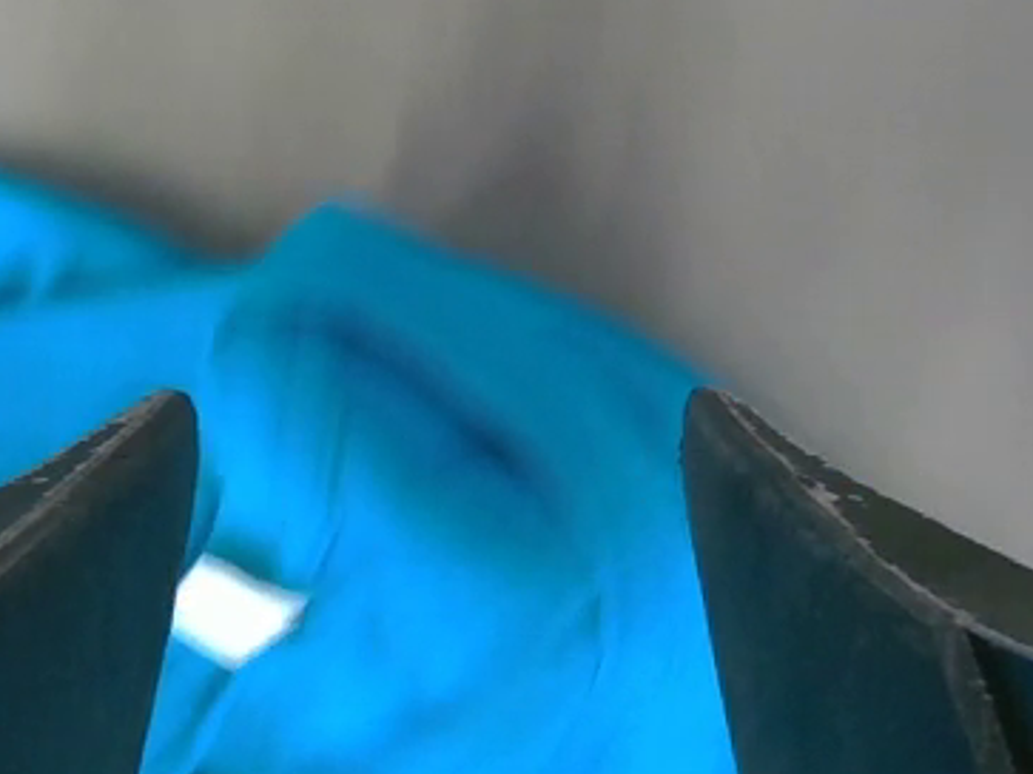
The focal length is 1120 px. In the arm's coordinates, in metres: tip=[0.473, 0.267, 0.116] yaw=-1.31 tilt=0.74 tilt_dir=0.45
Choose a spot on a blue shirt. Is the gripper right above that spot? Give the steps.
Blue shirt: at (408, 647)
Going straight down, the gripper lands at: (494, 321)
Gap right in the image ≈ -0.013 m
Gap up in the image ≈ -0.060 m
Image right, in the arm's axes = (cos(yaw), sin(yaw)) = (cos(-1.31), sin(-1.31)) = (0.258, -0.966)
Image up, in the arm's axes = (-sin(yaw), cos(yaw)) = (0.966, 0.258)
Move = gap right × image right + gap up × image up = -0.013 × (0.258, -0.966) + (-0.060) × (0.966, 0.258) = (-0.061, -0.003) m
Goal = tip + move = (0.473, 0.267) + (-0.061, -0.003) = (0.412, 0.264) m
Length of the move = √((-0.061)² + (-0.003)²) = 0.061 m
Lined up (within 0.02 m)? 0.061 ≥ 0.02, so no
